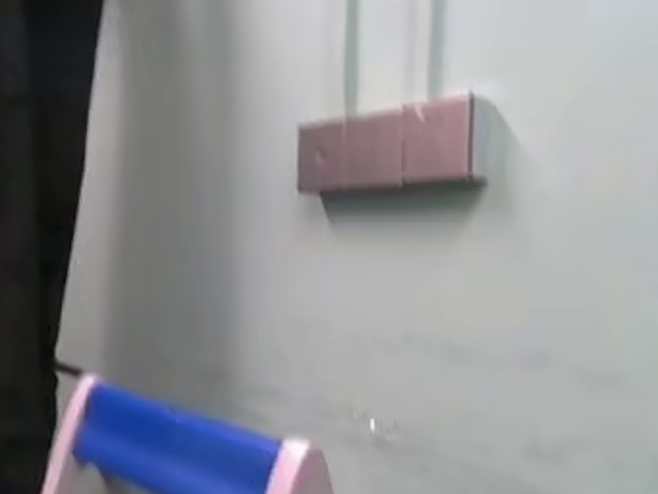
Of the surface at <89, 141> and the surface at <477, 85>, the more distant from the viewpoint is the surface at <89, 141>.
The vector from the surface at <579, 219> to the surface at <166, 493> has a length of 47cm.
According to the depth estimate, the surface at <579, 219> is 78cm from the camera.
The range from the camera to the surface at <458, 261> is 87cm.
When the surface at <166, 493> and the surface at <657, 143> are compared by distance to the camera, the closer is the surface at <166, 493>.
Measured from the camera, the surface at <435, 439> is 87cm away.
